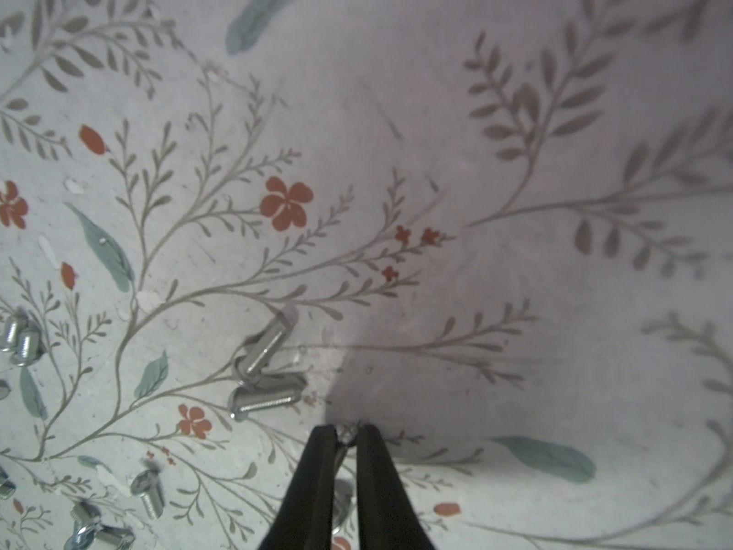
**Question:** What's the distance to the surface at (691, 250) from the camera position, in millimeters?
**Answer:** It's 67 mm away.

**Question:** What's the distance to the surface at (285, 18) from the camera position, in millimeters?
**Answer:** It's 67 mm away.

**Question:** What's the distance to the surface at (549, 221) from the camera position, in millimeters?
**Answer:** It's 70 mm away.

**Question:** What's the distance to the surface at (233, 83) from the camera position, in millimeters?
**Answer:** It's 73 mm away.

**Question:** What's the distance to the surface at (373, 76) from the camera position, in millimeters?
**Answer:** It's 67 mm away.

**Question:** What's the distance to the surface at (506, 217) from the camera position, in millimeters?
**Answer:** It's 71 mm away.

